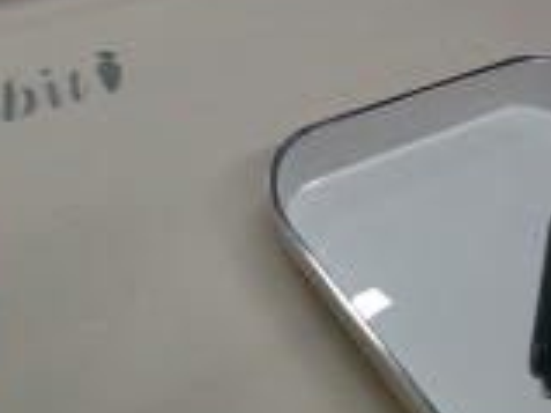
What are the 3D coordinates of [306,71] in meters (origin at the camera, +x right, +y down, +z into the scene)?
(0.011, -0.051, 0.285)

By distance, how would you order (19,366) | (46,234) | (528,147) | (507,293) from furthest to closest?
(528,147), (507,293), (46,234), (19,366)

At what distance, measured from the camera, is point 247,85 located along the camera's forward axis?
0.890 feet

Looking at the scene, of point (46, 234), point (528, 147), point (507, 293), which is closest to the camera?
point (46, 234)

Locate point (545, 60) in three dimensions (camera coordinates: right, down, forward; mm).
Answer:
(105, -57, 307)

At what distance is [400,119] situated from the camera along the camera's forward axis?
10.64 inches

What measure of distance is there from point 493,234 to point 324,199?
2.28 inches

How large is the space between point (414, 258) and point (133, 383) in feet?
0.32

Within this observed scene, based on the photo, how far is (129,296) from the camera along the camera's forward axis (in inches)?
7.98

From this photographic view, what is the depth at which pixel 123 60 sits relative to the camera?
0.26m

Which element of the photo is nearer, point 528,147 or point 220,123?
point 220,123

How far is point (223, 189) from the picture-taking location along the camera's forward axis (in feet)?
0.78

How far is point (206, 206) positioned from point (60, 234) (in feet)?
0.15

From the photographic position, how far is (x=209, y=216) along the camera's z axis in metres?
0.23

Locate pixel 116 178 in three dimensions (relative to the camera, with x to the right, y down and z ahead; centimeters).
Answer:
(-4.9, -0.9, 22.8)

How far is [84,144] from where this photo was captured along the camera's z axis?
0.765 feet

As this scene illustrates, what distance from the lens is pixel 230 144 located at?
0.25 metres

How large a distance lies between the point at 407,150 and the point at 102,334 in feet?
0.43

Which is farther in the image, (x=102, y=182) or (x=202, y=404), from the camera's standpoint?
(x=102, y=182)

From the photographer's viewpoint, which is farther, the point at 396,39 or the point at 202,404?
the point at 396,39

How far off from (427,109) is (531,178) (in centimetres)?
4.4

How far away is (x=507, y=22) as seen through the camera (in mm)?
340

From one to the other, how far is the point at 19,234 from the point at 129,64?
0.08 m
